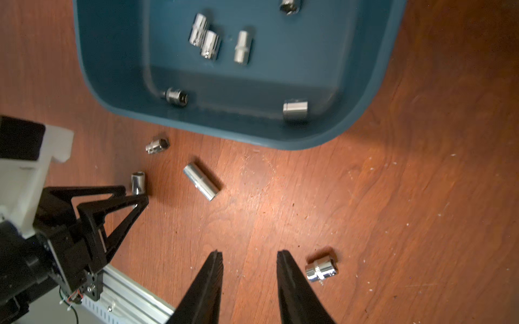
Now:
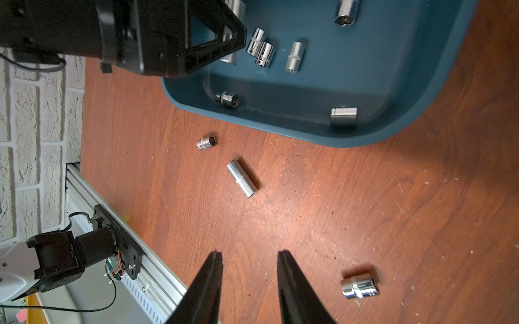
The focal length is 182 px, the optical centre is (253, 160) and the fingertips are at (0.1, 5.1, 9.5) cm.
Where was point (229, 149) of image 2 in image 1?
[184, 151]
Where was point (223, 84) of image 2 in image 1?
[167, 78]
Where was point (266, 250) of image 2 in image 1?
[235, 248]
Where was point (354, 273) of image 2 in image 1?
[316, 257]
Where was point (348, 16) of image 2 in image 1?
[292, 3]
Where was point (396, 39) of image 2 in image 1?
[339, 30]
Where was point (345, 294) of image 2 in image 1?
[309, 279]
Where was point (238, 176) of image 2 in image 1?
[197, 179]
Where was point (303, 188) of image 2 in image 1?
[264, 184]
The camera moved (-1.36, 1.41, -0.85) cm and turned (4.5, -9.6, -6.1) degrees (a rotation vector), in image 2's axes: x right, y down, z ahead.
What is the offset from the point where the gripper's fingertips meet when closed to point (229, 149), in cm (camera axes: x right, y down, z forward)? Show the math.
Same point in image 1: (184, 151)
Lens distortion: small
With the camera's turn undone = (184, 151) rotated by (-4.5, 9.6, 6.1) degrees = (218, 160)
Disparity in x = 218 - 229 = -11 px
Pixels from centre = 218 - 253 = -35 px
Depth = (focal length * move right - pixels from centre * move ahead) / disparity = (182 * (-1.36) - (-35) * (-0.85)) / (-11) = (-247.52 - 29.75) / (-11) = -277.27 / (-11) = 25.2 cm
Right of the camera: about -3.3 cm
Down from the camera: about -1.3 cm
Offset = (right, down, depth) - fingertips = (-3.3, -1.3, 25.2) - (0.1, 5.1, 9.5) = (-3.4, -6.4, 15.7) cm
Would the fingertips close on that exact spot? no
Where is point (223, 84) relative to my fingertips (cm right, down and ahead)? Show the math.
Same point in image 1: (167, 78)
Lens distortion: small, but non-square pixels can throw off triangulation
Estimated depth: about 23.6 cm
Right of the camera: about -3.8 cm
Down from the camera: about -9.2 cm
Offset = (right, down, depth) - fingertips = (-3.8, -9.2, 23.6) - (0.1, 5.1, 9.5) = (-3.9, -14.3, 14.1) cm
Would the fingertips close on that exact spot? no
